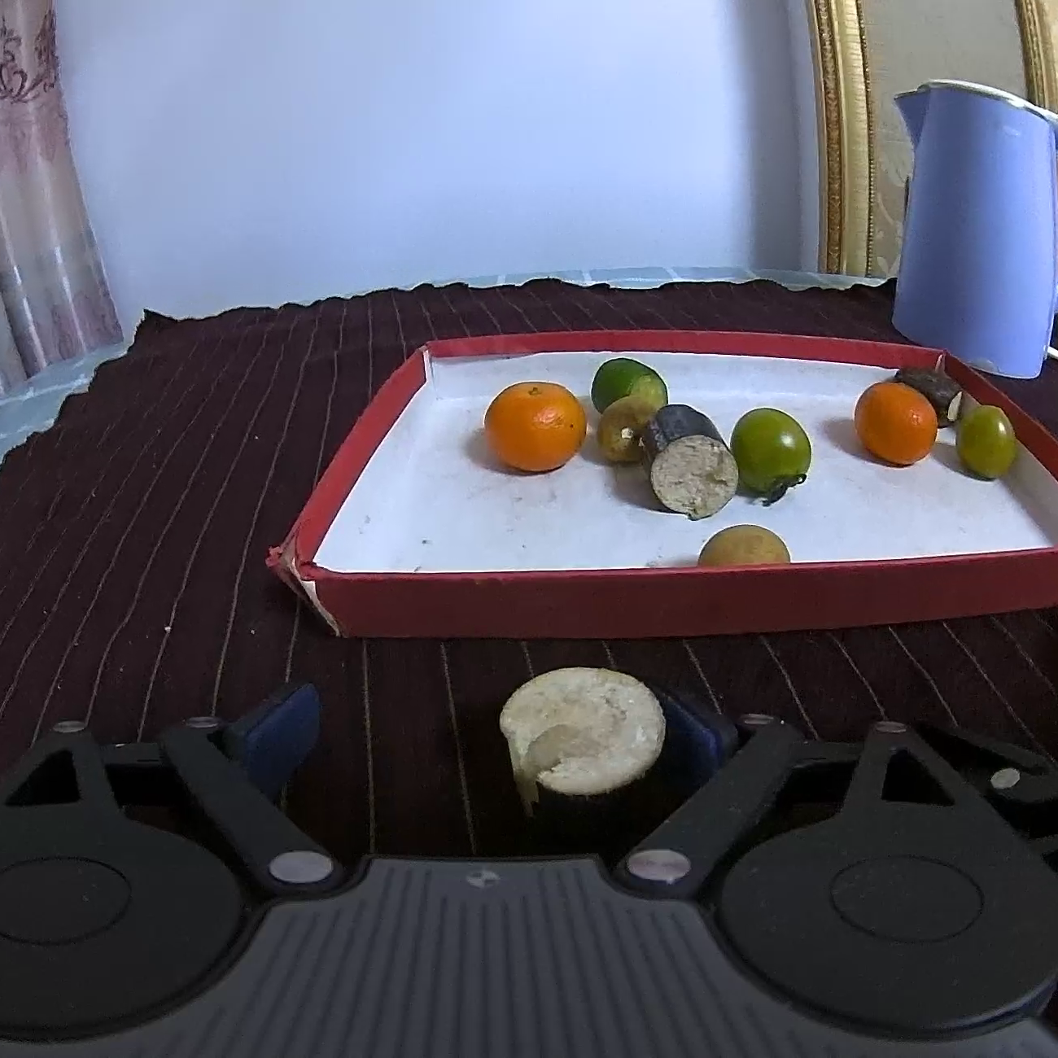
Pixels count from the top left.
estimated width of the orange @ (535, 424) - 0.04 meters
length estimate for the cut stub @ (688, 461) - 0.04 meters
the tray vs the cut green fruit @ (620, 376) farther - the cut green fruit
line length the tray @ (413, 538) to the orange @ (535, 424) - 0.07 meters
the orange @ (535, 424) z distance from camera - 0.24 meters
